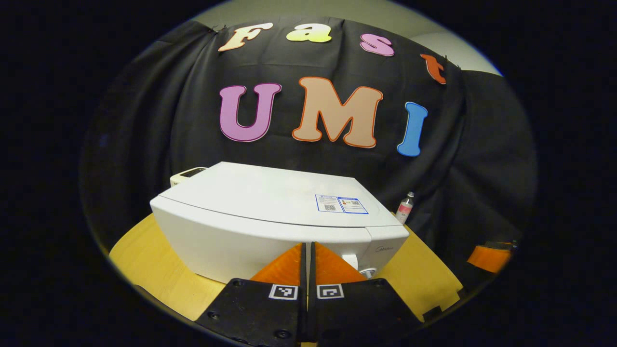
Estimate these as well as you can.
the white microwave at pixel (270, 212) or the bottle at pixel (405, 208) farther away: the bottle
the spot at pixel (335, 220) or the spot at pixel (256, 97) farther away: the spot at pixel (256, 97)
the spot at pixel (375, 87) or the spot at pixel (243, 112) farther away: the spot at pixel (243, 112)
